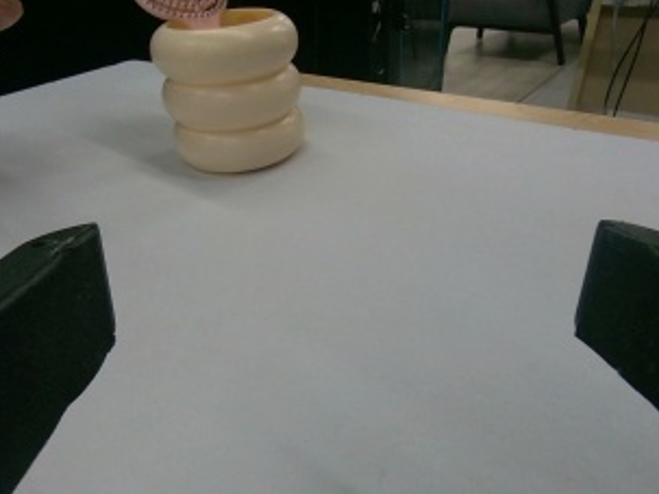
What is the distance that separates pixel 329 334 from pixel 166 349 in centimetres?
7.2

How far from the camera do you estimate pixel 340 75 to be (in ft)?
5.13

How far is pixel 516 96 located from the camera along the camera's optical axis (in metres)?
2.58

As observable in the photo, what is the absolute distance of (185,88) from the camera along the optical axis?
31.6 centimetres

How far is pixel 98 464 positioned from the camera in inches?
6.37

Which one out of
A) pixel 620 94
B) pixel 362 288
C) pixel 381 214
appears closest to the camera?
pixel 362 288

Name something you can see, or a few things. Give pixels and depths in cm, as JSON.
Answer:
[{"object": "cup", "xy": [229, 90], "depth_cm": 31.1}]

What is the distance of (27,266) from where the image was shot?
0.07 metres

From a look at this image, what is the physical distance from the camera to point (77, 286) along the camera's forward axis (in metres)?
0.08

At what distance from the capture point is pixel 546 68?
2.98m

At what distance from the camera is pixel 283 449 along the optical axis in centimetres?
16.4

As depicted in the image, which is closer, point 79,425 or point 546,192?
point 79,425

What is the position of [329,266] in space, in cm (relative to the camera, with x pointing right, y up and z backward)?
(0.0, -1.0, -25.0)

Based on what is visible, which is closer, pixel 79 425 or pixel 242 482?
pixel 242 482

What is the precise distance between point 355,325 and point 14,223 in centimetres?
24.4

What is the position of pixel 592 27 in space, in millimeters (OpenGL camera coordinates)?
(724, 605, -1324)

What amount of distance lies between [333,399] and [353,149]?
23.8 cm

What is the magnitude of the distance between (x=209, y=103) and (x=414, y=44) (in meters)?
1.63
